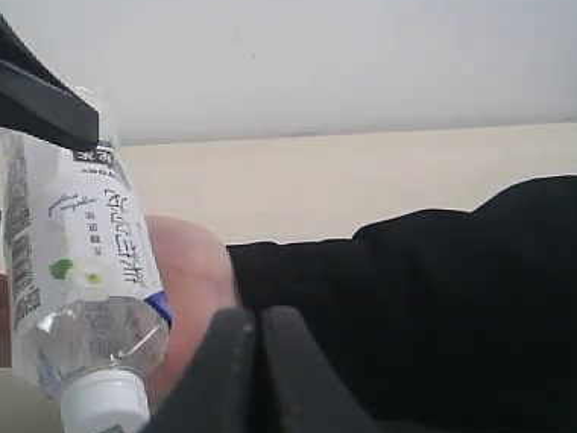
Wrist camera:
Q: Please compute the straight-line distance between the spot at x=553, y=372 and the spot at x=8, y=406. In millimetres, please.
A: 277 millimetres
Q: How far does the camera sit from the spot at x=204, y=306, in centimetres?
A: 31.0 centimetres
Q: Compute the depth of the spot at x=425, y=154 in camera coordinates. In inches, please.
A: 27.2 inches
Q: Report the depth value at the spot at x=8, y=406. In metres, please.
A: 0.409 metres
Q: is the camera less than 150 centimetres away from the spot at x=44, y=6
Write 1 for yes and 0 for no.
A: 1
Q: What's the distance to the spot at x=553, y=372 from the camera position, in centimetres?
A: 34.1 centimetres
